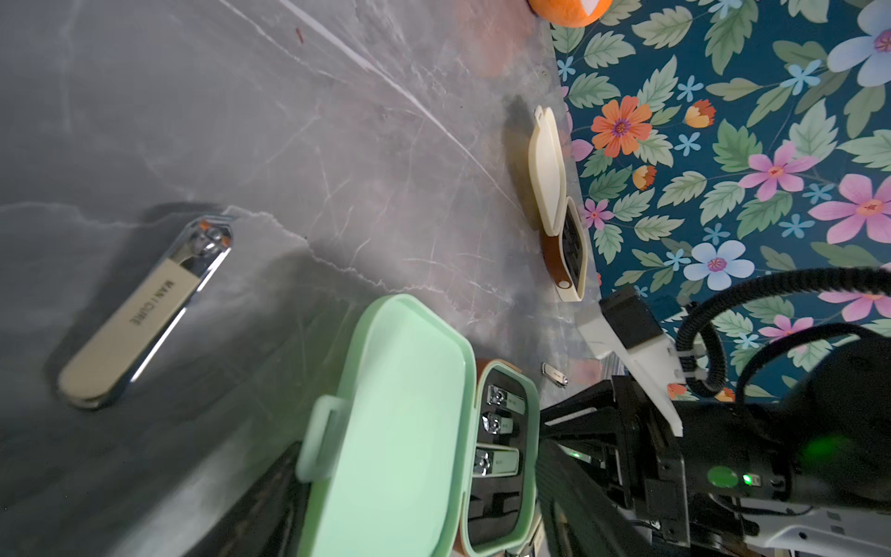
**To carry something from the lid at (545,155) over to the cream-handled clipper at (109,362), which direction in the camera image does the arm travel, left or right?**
Left

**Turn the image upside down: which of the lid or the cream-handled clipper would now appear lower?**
The lid

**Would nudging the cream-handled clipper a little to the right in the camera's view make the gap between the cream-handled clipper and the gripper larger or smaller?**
Smaller

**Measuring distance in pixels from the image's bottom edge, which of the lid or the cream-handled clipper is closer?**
The cream-handled clipper

